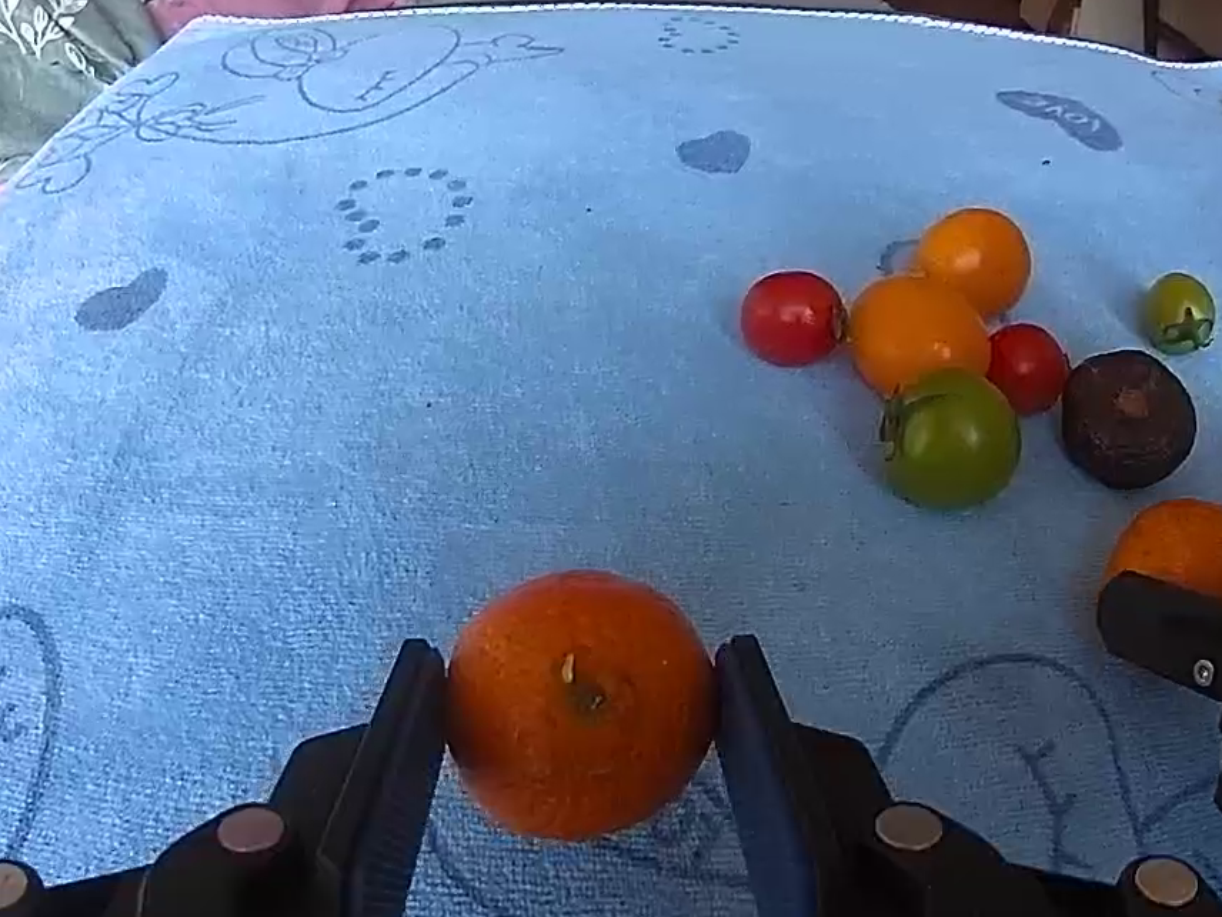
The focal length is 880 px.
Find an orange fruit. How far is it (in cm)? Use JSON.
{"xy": [576, 683], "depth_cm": 10.8}
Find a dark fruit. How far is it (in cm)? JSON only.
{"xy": [1131, 426], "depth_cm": 20.5}
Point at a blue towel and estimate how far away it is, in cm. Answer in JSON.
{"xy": [346, 329], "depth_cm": 25.9}
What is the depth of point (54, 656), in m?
0.173
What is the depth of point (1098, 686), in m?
0.172
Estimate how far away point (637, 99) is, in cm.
38.2
